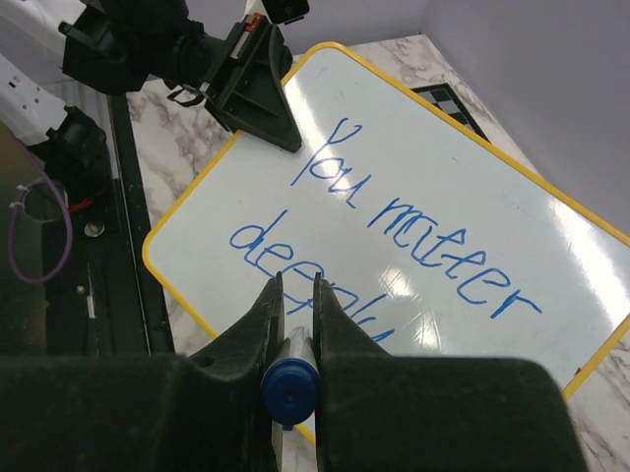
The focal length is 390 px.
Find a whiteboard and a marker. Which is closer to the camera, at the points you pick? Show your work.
Whiteboard: at (449, 250), depth ~ 30.8 cm
Marker: at (289, 385), depth ~ 6.8 cm
Depths: 6.8 < 30.8
Closer to the camera: marker
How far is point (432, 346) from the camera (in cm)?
29.6
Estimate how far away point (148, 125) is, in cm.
73.1
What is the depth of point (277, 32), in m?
0.36
